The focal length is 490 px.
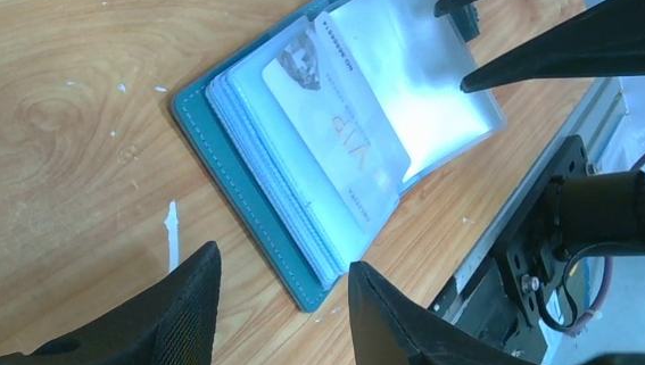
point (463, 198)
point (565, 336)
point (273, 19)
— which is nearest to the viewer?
point (273, 19)

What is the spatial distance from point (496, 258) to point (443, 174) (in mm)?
81

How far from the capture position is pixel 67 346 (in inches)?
2.97

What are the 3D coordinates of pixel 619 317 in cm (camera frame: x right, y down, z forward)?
(30.3, 13.9, 51.4)

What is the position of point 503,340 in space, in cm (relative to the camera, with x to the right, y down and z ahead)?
(11.8, 10.4, 32.4)

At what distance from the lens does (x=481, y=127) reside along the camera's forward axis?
0.253 metres

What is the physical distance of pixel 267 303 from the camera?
0.632 feet

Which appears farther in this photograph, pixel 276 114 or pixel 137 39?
pixel 276 114

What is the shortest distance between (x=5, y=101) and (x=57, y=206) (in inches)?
1.29

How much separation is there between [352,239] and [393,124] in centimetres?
6.6

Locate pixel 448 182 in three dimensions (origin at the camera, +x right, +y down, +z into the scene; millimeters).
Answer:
(76, 0, 303)

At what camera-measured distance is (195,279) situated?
116 mm

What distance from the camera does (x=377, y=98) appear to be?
9.27 inches

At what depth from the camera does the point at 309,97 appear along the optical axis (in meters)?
0.201

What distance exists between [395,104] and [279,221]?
91 mm

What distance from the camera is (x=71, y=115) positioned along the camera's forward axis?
146 mm

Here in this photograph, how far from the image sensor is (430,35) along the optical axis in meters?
0.242

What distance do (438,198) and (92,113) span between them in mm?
201

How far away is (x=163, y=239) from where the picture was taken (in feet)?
0.536

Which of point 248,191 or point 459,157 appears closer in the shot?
point 248,191

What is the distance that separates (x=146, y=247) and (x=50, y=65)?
6.3cm

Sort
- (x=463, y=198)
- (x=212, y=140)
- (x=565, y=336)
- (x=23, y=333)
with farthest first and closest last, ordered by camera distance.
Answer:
(x=565, y=336), (x=463, y=198), (x=212, y=140), (x=23, y=333)

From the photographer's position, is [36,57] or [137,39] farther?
[137,39]
